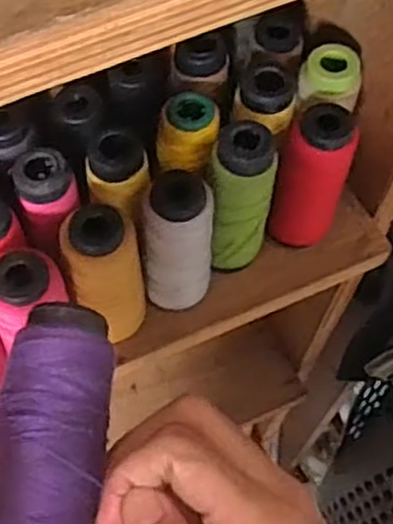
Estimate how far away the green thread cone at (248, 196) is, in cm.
42.8
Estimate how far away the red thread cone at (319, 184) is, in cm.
43.5
